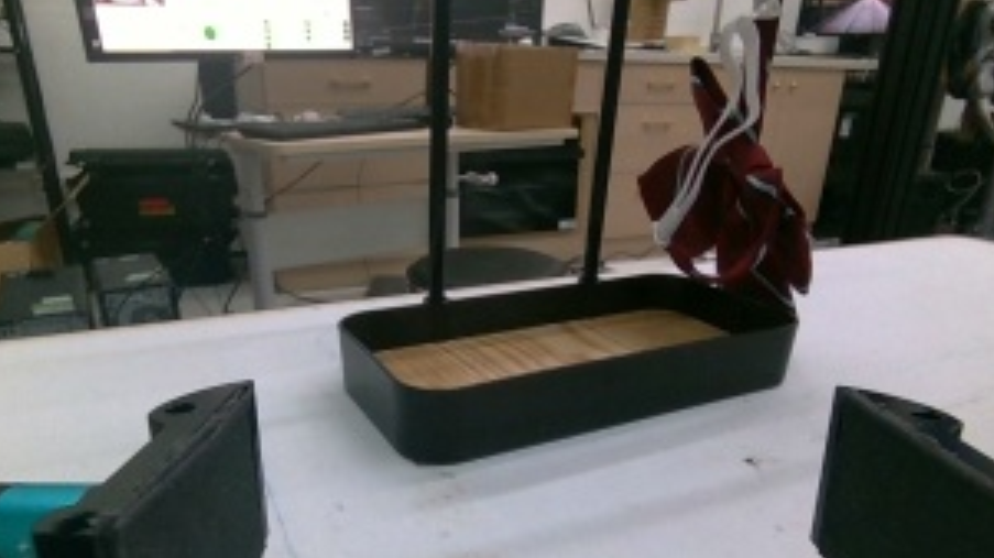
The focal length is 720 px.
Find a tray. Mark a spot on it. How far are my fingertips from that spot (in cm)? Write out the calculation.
Where the fingertips would meet: pixel (530, 436), depth ≈ 11.4 cm
Tray: pixel (500, 341), depth ≈ 35.2 cm
Forward = object depth − fingertip depth = 35.2 − 11.4 = 23.8 cm
Right of the fingertips ≈ 0.6 cm
Down from the fingertips ≈ -3.1 cm
Distance = √(forward² + right² + down²) = √(23.8² + 0.6² + (-3.1)²) = 24.0 cm
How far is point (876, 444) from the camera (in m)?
0.088
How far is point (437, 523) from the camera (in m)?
0.231
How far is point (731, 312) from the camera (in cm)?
36.8
